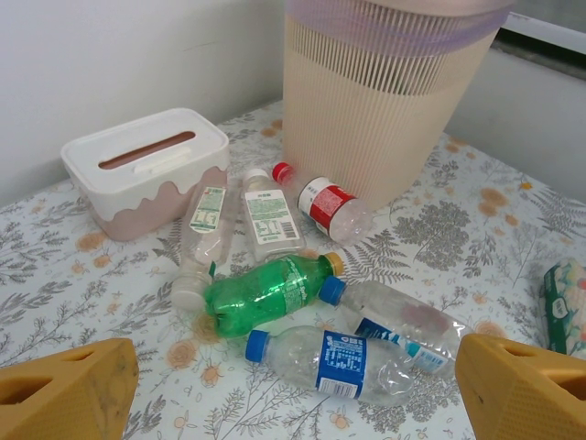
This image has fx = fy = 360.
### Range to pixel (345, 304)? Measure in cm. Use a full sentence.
Pixel (345, 304) lies at roughly 39.7 centimeters from the camera.

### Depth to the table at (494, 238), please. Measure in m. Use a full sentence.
Along the camera's viewing axis, the table at (494, 238) is 0.541 meters out.

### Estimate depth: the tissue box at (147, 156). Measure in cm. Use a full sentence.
The tissue box at (147, 156) appears at a camera distance of 45.1 centimeters.

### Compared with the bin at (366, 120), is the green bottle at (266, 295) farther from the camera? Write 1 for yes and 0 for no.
0

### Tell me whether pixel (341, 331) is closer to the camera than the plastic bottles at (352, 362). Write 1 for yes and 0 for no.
0

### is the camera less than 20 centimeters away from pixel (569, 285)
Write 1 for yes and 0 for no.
0

